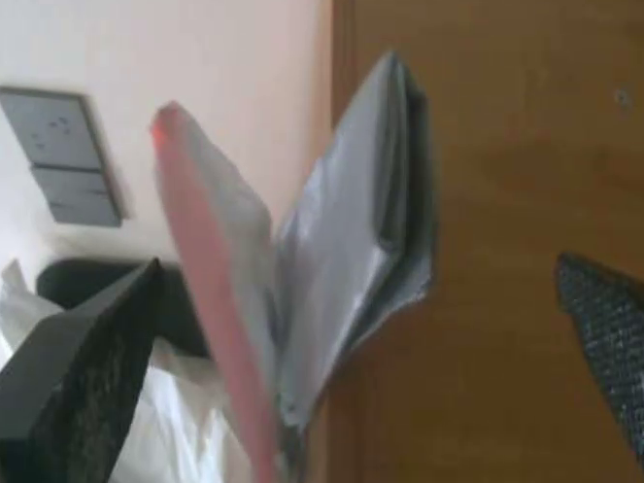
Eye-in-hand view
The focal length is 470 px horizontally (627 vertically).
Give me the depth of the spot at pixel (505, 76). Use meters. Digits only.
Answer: 0.251
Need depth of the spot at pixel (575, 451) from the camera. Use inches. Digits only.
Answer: 6.8
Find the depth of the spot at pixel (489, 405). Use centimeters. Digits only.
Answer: 17.7
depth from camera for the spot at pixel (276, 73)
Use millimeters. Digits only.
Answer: 466
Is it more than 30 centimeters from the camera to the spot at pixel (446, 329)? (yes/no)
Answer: No.
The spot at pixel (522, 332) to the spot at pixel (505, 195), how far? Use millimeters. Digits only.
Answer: 52
